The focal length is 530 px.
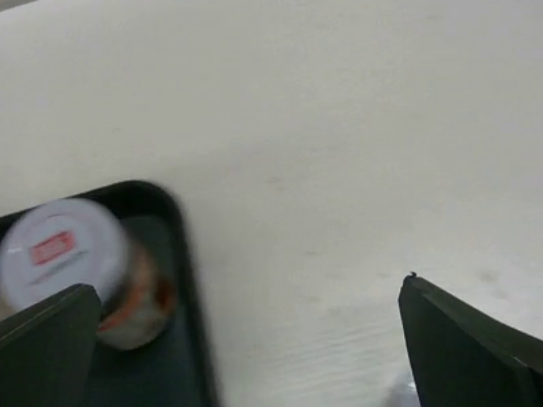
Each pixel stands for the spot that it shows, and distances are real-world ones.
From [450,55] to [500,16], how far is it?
0.051 m

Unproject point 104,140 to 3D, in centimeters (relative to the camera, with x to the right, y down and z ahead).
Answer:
(-12.5, -4.7, 39.7)

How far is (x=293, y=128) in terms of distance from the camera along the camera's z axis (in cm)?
37.9

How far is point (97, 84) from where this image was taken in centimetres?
42.1

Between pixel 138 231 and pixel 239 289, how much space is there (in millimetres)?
83

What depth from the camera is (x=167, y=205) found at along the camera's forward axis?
0.345 m

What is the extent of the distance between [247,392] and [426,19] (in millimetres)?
298

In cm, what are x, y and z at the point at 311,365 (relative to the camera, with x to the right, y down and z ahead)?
(2.4, 9.5, 30.7)

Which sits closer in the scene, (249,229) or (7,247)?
(7,247)

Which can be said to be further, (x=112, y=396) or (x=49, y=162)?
(x=49, y=162)

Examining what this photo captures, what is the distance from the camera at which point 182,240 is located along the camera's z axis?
32.9 centimetres

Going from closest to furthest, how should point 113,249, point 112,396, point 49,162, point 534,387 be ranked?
point 534,387 < point 113,249 < point 112,396 < point 49,162

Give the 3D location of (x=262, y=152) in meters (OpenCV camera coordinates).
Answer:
(-0.007, -0.035, 0.373)

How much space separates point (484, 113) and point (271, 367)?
0.221m

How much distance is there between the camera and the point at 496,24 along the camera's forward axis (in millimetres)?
394

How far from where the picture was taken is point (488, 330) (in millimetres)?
99

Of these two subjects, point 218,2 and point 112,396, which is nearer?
point 112,396

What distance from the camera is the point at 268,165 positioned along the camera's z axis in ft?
1.208

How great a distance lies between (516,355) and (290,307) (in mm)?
240

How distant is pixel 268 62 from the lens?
1.335 ft

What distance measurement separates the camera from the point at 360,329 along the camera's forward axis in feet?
1.026

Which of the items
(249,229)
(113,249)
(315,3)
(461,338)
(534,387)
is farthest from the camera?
(315,3)

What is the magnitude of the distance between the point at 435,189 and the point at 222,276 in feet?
0.487
